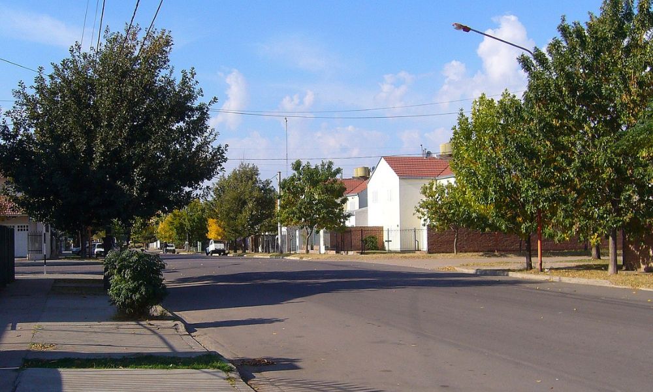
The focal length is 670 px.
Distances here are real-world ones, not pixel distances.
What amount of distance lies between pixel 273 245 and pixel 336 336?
57.2m

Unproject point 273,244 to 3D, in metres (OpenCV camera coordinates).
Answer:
(-5.35, 4.95, 68.19)

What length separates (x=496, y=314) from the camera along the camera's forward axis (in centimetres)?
1381

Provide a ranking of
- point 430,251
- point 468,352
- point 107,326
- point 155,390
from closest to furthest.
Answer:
point 155,390 → point 468,352 → point 107,326 → point 430,251

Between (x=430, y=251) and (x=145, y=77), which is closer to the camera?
(x=145, y=77)

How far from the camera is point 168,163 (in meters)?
20.2

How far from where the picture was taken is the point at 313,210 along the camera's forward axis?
169 feet

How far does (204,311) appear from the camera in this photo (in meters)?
15.9

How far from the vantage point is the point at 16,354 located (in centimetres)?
929

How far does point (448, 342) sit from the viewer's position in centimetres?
1063

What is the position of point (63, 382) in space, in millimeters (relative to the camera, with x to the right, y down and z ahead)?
(-2958, 2093, 7523)

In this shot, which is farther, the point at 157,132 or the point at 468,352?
the point at 157,132

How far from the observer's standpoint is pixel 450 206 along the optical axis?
41.4 metres

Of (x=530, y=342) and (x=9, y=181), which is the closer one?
(x=530, y=342)

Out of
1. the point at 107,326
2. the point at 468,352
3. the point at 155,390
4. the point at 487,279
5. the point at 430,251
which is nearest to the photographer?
the point at 155,390

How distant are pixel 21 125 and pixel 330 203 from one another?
106 feet

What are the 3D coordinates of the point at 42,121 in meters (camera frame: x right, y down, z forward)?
(-8.58, -2.26, 20.27)

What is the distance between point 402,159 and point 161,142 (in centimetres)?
3638

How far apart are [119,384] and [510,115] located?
20.0m

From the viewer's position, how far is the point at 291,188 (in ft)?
174

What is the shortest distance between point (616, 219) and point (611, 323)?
32.7ft

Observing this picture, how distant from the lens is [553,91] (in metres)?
22.2

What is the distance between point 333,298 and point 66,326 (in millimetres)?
7578
